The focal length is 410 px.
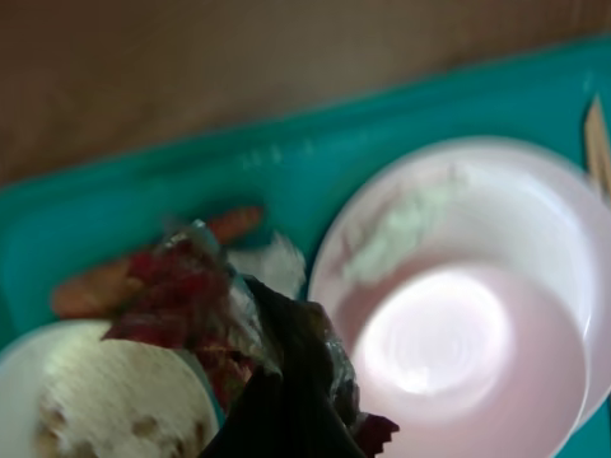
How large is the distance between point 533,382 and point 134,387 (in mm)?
226

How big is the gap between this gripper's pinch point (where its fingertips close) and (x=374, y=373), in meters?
0.17

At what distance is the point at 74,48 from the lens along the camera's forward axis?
0.22 meters

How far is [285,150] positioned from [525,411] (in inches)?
8.01

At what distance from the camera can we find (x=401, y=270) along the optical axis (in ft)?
0.79

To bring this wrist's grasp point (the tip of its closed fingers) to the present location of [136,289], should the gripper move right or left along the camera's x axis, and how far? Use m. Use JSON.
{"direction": "left", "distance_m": 0.083}

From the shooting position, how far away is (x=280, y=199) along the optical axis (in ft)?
0.78

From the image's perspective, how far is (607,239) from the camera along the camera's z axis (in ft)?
0.77

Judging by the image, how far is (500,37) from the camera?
239mm

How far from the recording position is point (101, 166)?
215 millimetres

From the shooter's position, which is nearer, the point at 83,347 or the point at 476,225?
the point at 83,347

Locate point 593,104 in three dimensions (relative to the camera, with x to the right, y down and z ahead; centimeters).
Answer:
(16.5, -7.1, 24.3)

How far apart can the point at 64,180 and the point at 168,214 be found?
0.06m

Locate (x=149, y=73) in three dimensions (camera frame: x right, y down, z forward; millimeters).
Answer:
(-87, -87, 225)

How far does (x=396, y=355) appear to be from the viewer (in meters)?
0.25

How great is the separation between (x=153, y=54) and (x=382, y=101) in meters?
0.13

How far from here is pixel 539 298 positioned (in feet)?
0.79

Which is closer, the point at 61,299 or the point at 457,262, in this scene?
the point at 61,299

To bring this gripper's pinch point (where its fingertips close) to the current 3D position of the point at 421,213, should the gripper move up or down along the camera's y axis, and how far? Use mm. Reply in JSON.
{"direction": "up", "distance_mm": 42}

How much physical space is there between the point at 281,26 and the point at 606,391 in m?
0.28

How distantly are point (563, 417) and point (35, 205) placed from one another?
303mm

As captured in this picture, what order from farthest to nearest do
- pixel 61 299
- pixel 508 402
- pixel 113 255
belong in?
pixel 508 402
pixel 113 255
pixel 61 299

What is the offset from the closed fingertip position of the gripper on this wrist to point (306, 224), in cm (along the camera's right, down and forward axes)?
(0.6, -3.7, 14.4)

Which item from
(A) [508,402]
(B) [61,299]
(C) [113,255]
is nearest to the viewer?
(B) [61,299]

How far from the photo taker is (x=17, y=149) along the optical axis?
8.79 inches

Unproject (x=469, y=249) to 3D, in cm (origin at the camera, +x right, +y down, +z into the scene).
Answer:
(9.5, 1.2, 24.5)
